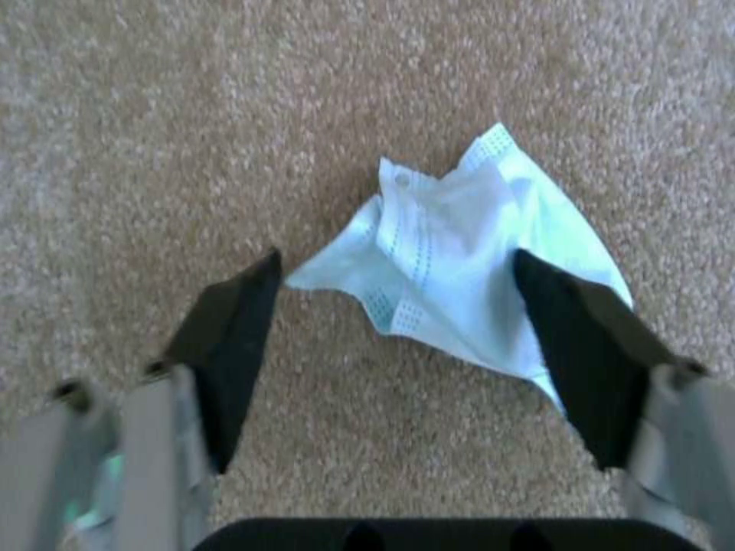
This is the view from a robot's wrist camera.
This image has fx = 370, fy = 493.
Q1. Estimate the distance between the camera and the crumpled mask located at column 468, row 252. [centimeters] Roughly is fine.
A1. The depth is 13 centimeters.

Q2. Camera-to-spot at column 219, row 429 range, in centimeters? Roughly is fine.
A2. The camera is 8 centimeters from the spot at column 219, row 429.

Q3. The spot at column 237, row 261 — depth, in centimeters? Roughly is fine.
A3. Somewhere near 14 centimeters.

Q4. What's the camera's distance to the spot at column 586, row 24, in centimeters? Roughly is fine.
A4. Close to 17 centimeters.

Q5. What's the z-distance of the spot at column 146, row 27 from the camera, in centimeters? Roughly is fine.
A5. It's roughly 15 centimeters from the lens.

